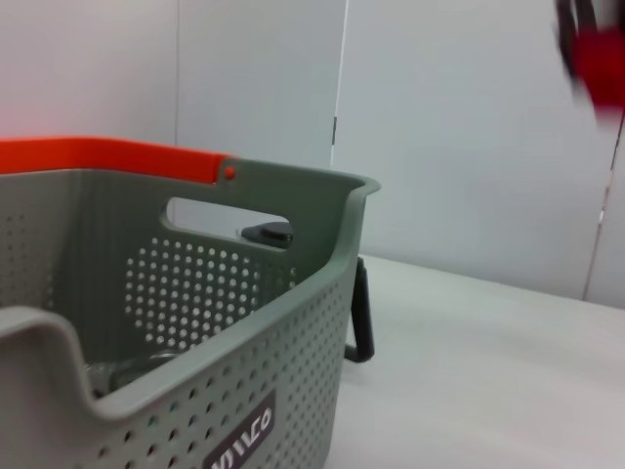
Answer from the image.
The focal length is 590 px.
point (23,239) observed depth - 16.5 inches
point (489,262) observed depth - 33.5 inches
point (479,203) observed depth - 33.1 inches
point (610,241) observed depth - 30.9 inches
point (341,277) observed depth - 12.9 inches
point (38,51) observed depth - 19.8 inches
